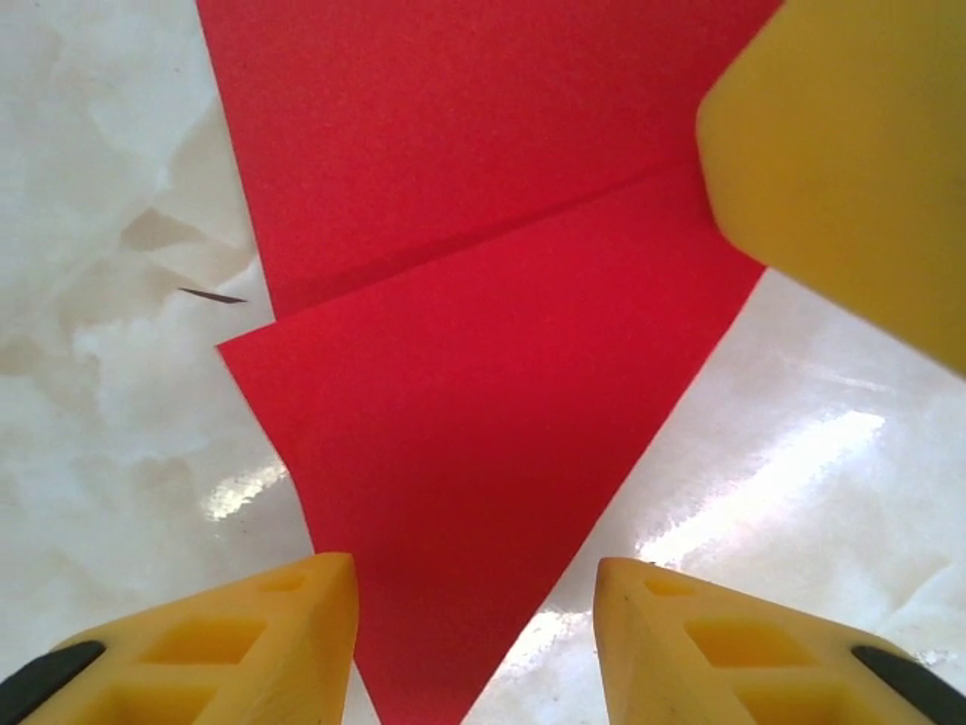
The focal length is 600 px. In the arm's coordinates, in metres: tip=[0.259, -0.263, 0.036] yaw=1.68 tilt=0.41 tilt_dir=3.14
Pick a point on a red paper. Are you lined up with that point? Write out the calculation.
Red paper: pixel (458, 411)
Where the gripper would land: (472, 537)
Error right in the picture ≈ -0.003 m
Error up in the picture ≈ 0.025 m
Picture right, in the arm's axes = (cos(yaw), sin(yaw)) = (cos(1.68), sin(1.68)) = (-0.109, 0.994)
Picture up, in the arm's axes = (-sin(yaw), cos(yaw)) = (-0.994, -0.109)
Move = error right × picture right + error up × picture up = -0.003 × (-0.109, 0.994) + 0.025 × (-0.994, -0.109) = (-0.025, -0.006) m
New position = tip + move = (0.259, -0.263) + (-0.025, -0.006) = (0.234, -0.269) m
Length of the move = √((-0.025)² + (-0.006)²) = 0.026 m
Lined up (within 0.02 m)? 0.026 ≥ 0.02, so no
